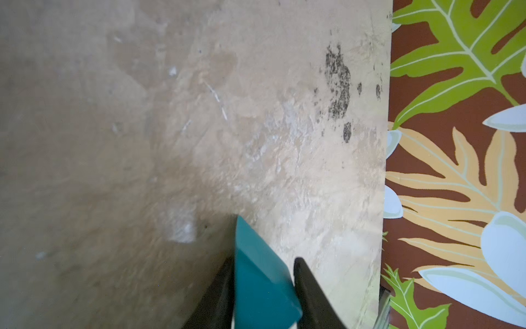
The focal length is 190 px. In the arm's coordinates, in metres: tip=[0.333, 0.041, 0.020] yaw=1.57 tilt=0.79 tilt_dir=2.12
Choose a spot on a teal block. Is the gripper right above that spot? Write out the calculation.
Teal block: at (267, 303)
Spot straight below the gripper: (260, 269)
Error right in the image ≈ -0.011 m, ignoring height (the point only appears right of the landing spot because of the viewpoint)
Error up in the image ≈ 0.000 m
Image right, in the arm's axes = (cos(yaw), sin(yaw)) = (cos(1.57), sin(1.57)) = (0.001, 1.000)
Image up, in the arm's axes = (-sin(yaw), cos(yaw)) = (-1.000, 0.001)
Move = error right × image right + error up × image up = -0.011 × (0.001, 1.000) + 0.000 × (-1.000, 0.001) = (0.000, -0.011) m
Goal = tip + move = (0.333, 0.041) + (0.000, -0.011) = (0.333, 0.030) m
Distance to move = √(0.000² + (-0.011)²) = 0.011 m
Lined up (within 0.02 m)? 0.011 < 0.02, so yes
